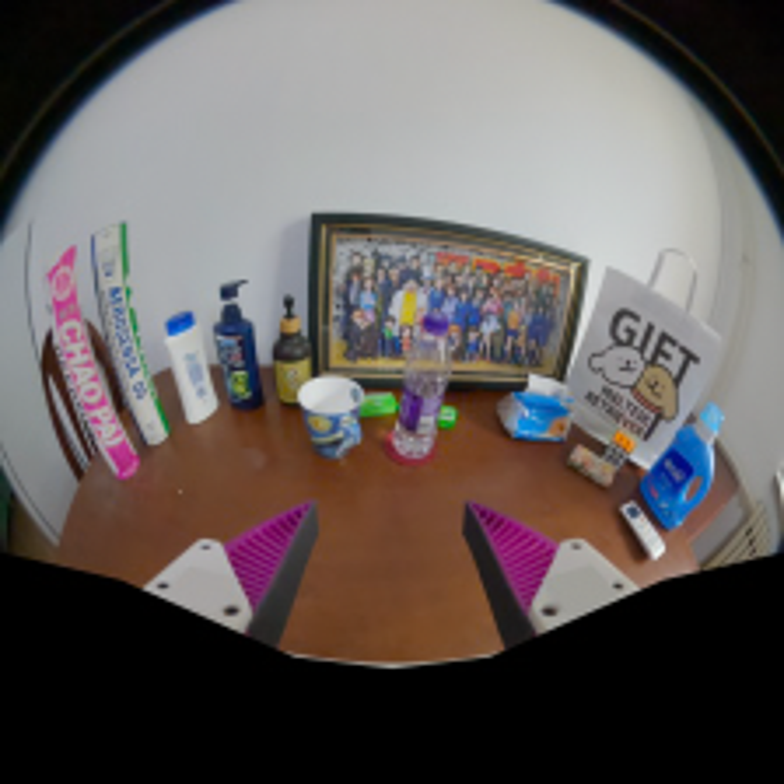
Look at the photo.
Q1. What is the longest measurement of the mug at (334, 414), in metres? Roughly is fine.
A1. 0.12 metres

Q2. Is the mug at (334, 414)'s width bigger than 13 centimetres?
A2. no

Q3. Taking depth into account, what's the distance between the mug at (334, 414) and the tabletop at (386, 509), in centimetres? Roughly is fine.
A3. 15 centimetres

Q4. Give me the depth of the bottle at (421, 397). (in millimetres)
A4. 407 millimetres

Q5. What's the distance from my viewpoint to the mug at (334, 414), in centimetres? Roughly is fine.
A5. 39 centimetres

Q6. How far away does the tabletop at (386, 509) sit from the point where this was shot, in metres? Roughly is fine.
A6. 0.40 metres

